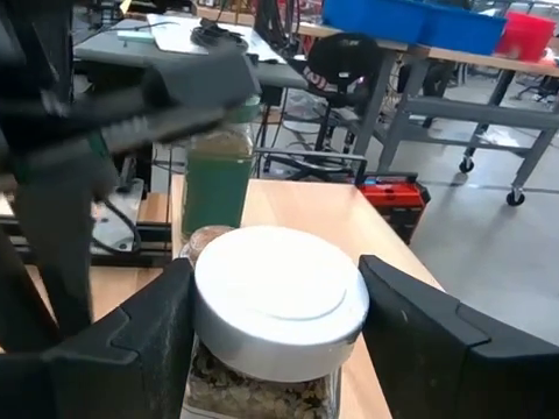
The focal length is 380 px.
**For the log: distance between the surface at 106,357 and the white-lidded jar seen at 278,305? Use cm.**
Estimated: 4.0 cm.

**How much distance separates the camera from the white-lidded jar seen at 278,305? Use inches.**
The depth is 3.3 in.

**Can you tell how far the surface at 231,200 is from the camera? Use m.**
Its depth is about 0.258 m.

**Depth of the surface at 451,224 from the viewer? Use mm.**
About 2620 mm.

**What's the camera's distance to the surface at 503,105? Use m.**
Its depth is about 2.843 m.

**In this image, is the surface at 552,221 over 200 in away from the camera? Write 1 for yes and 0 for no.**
0

